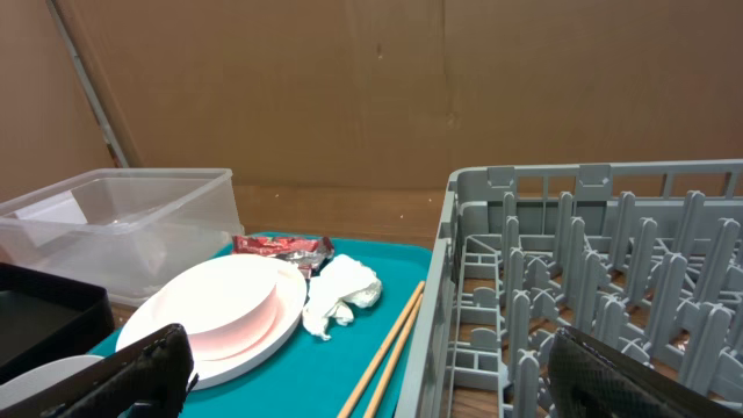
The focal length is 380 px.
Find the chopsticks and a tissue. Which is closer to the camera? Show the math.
Chopsticks: pixel (384, 351), depth ≈ 32.7 cm
Tissue: pixel (343, 294), depth ≈ 36.3 cm
Depths: 32.7 < 36.3
Closer: chopsticks
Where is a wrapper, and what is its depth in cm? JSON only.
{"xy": [280, 246], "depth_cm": 47.6}
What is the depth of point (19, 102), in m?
0.792
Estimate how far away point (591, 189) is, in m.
0.393
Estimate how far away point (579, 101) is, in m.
0.495
